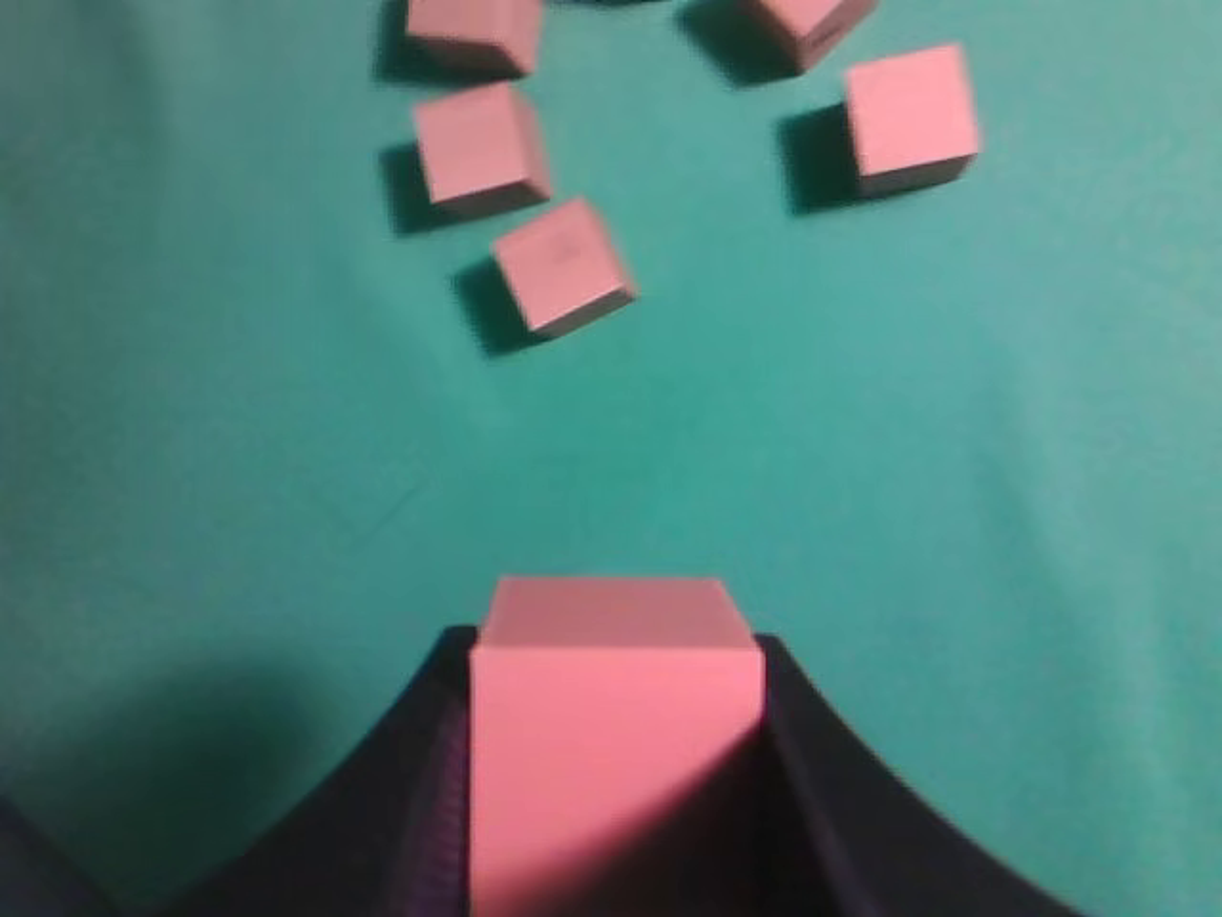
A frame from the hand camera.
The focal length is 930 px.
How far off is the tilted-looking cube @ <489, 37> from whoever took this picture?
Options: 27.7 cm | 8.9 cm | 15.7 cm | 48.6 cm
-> 27.7 cm
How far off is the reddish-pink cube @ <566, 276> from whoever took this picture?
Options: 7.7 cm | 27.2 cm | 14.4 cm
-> 27.2 cm
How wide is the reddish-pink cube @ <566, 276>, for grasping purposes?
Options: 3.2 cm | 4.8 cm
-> 3.2 cm
